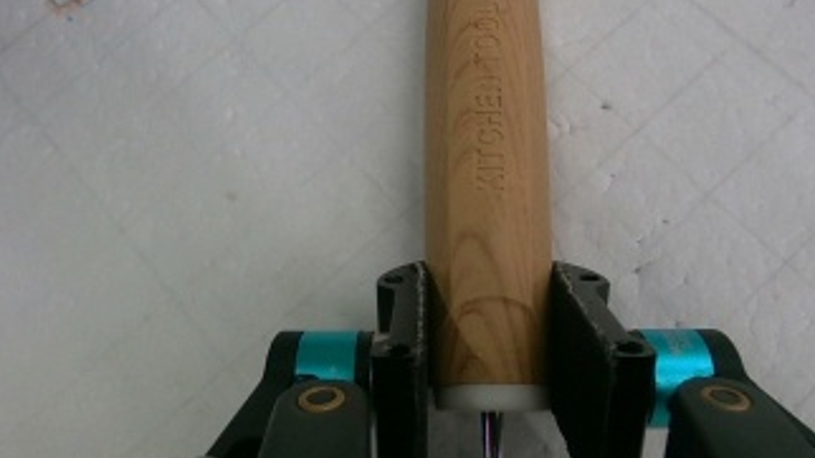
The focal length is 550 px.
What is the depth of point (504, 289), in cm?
8.7
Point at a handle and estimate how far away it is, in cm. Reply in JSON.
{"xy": [487, 168], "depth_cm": 9.0}
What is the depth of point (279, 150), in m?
0.121
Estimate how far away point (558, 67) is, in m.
0.119
